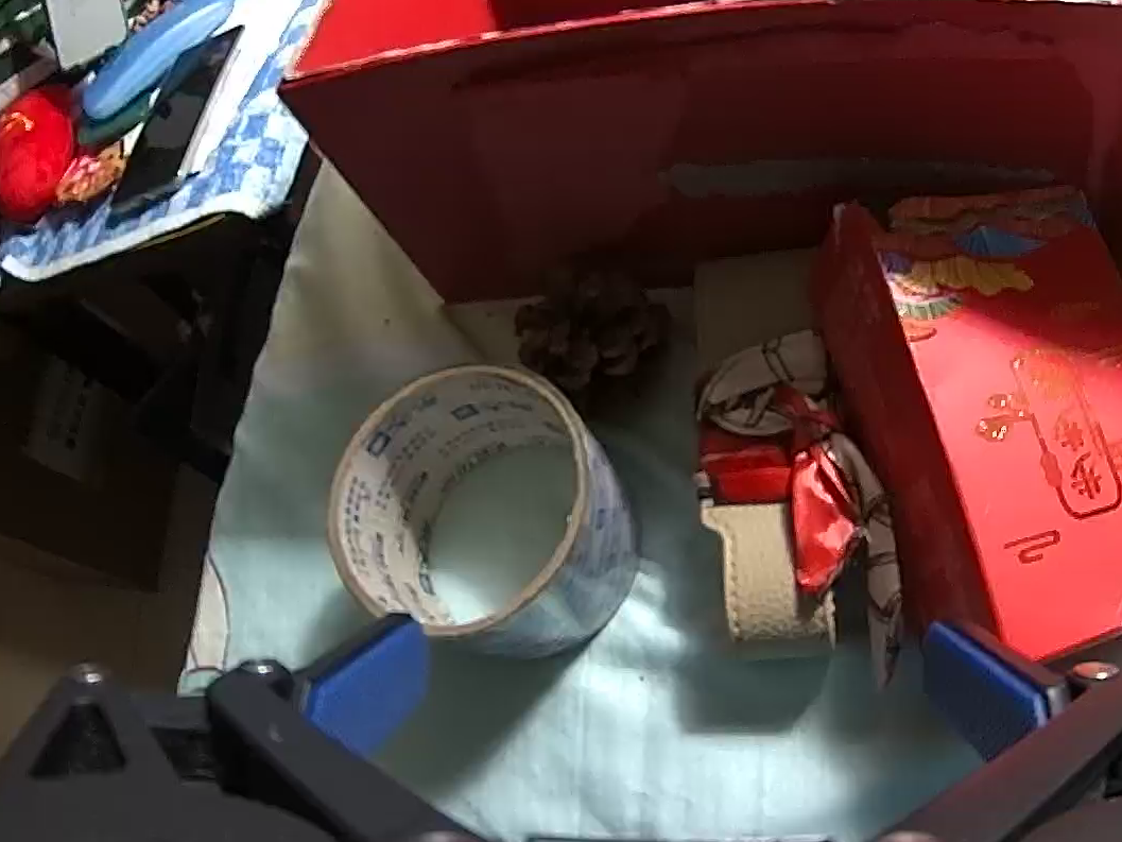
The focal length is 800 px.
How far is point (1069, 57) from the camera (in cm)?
17.4
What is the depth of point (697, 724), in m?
0.235
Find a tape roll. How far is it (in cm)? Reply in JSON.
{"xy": [481, 505], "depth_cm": 28.1}
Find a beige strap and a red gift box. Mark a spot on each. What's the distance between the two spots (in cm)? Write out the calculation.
Beige strap: pixel (769, 574), depth ≈ 21.5 cm
Red gift box: pixel (1028, 448), depth ≈ 18.3 cm
Gap across the image ≈ 7.1 cm
Depth gap = 21.5 − 18.3 = 3.2 cm
Total distance = √(gap across the image² + depth gap²) = √(7.1² + 3.2²) = 7.8 cm
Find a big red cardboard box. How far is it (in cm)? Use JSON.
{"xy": [763, 43], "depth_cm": 18.3}
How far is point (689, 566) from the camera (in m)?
0.255
